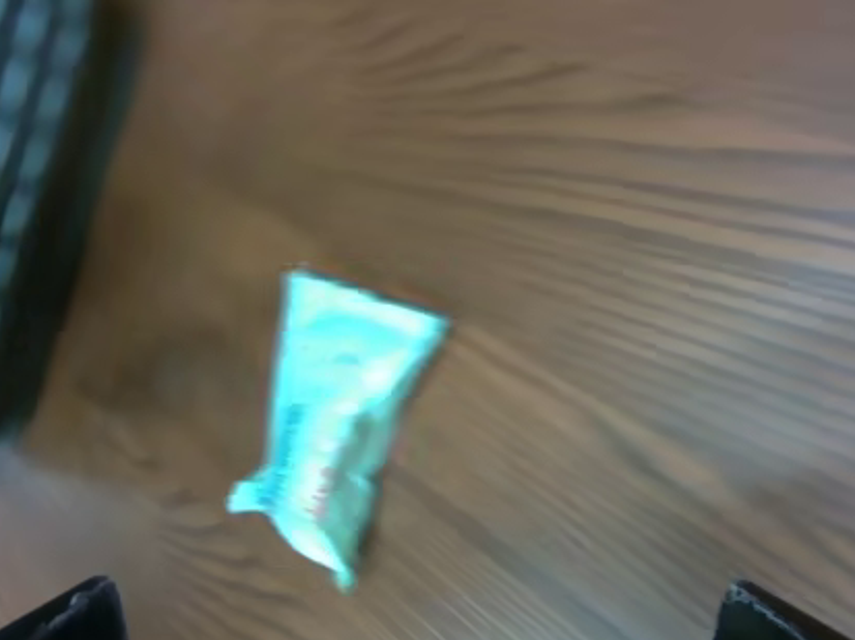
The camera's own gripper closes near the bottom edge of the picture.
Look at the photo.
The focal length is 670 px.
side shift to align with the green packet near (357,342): Left 2.9 cm
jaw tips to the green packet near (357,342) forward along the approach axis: 21.1 cm
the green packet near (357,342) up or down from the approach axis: Down
